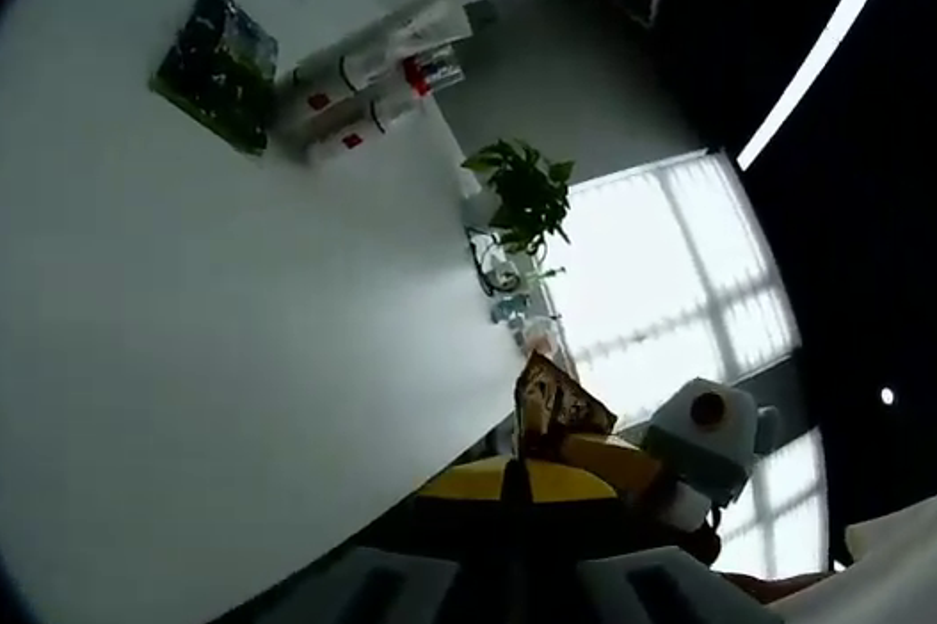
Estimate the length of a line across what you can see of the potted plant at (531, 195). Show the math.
Actual size ≈ 32.8 cm
Endpoints: (508, 142), (548, 233)
Size in the image = sqrt((548 - 508)^2 + (233 - 142)^2) = 99 px
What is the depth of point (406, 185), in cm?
61.7
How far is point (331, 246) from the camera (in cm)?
31.4
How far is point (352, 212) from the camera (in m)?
0.38
